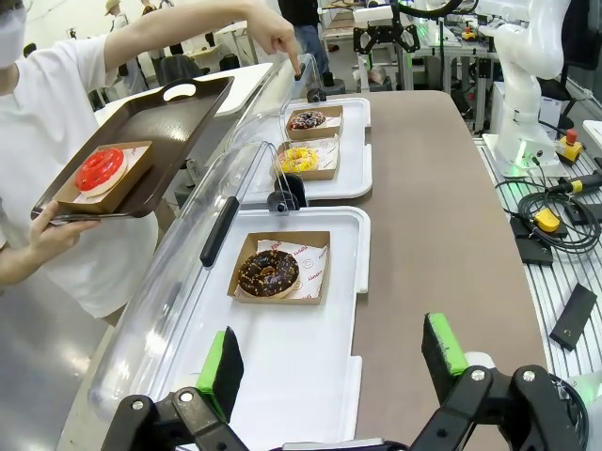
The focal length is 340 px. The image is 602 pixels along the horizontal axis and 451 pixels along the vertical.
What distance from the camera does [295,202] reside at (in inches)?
23.48

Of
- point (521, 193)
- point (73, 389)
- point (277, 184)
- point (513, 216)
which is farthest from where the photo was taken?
point (73, 389)

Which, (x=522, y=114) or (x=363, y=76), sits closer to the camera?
(x=522, y=114)

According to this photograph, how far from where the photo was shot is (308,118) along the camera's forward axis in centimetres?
84.2

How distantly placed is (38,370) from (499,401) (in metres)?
2.277

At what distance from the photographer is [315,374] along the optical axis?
0.405 m

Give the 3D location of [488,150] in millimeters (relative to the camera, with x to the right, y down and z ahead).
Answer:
(589, -247, 929)

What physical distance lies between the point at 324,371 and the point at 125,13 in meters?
4.781

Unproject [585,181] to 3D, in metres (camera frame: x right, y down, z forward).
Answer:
(0.788, -0.133, 0.693)

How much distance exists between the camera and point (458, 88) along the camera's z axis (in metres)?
2.645

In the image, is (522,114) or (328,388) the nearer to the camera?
(328,388)

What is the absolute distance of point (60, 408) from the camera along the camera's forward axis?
1.292 m

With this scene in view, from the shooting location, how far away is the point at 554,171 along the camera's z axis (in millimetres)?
783

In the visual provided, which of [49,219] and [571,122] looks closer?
[49,219]

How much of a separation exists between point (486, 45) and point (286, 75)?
215.4cm

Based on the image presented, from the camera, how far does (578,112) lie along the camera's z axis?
2.518 meters

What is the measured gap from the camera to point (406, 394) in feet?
1.211

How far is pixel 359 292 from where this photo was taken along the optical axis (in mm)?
464

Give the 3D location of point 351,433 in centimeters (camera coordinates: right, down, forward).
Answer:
(5.7, 22.5, 32.7)

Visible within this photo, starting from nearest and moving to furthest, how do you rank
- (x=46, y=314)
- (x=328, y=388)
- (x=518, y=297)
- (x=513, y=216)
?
(x=328, y=388)
(x=518, y=297)
(x=513, y=216)
(x=46, y=314)

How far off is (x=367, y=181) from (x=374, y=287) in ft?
0.740

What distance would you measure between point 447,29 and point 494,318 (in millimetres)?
2763

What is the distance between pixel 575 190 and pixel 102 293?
121.6 cm
